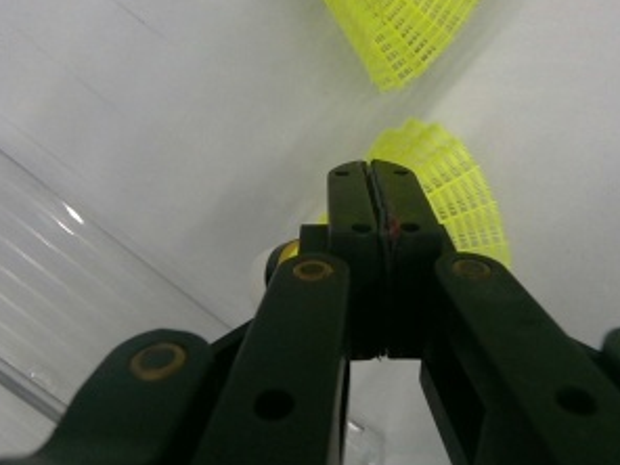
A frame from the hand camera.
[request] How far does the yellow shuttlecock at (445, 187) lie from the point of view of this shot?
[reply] Maybe 15.2 centimetres.
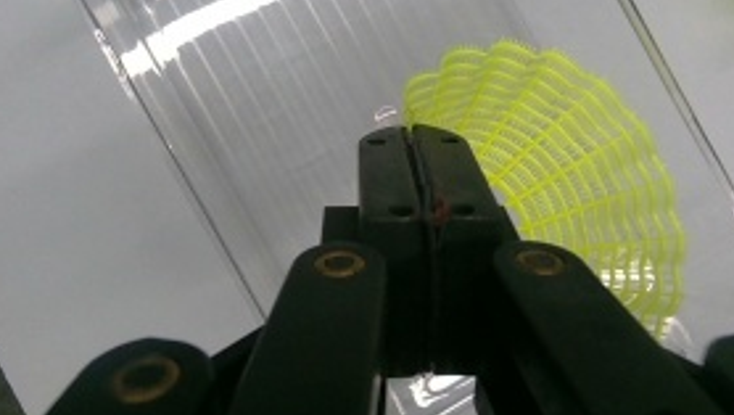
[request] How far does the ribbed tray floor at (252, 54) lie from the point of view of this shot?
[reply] Maybe 25.2 centimetres.
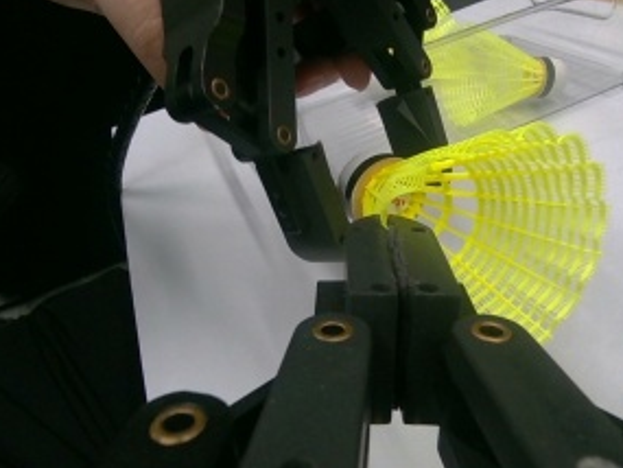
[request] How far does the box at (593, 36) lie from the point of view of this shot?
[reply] Maybe 29.2 centimetres.
